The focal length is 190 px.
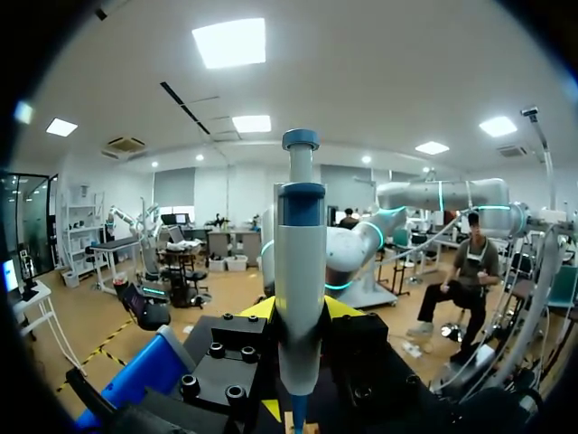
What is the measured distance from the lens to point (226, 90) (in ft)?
5.700

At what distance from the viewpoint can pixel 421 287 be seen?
260.4 centimetres

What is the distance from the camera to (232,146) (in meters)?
3.615

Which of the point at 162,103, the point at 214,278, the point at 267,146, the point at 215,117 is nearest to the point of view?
the point at 162,103

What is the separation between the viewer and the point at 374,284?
242.3 centimetres

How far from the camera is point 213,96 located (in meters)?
1.797

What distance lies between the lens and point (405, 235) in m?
2.366

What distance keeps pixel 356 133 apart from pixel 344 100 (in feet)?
4.030

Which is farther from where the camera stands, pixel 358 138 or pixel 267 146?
pixel 267 146

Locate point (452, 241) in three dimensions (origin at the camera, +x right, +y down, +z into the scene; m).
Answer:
(2.571, 0.255, 2.432)

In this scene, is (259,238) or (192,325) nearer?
(192,325)

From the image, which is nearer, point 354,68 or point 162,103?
point 354,68

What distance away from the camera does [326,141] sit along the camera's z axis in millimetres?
3695

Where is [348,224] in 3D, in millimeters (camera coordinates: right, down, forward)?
(1200, -44, 4541)

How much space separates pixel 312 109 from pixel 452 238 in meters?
3.035

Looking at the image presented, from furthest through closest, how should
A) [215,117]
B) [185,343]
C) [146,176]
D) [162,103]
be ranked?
[146,176]
[215,117]
[162,103]
[185,343]

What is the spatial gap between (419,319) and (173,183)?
6.477 m

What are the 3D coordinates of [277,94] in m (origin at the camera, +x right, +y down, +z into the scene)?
(-0.258, -1.640, 1.968)

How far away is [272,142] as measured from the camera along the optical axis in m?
3.563

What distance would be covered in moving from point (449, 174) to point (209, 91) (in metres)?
6.404

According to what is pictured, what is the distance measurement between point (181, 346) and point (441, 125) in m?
3.668

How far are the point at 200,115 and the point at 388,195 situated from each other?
9.287 ft

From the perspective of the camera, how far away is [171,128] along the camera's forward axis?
2.399 meters
